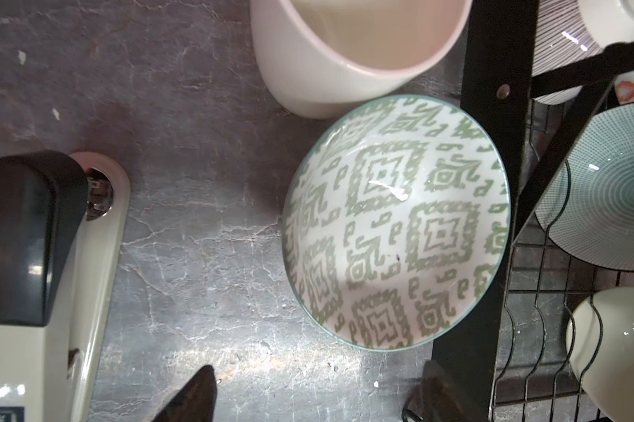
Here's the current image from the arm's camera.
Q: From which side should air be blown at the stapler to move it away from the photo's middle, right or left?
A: Right
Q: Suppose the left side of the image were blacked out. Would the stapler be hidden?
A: Yes
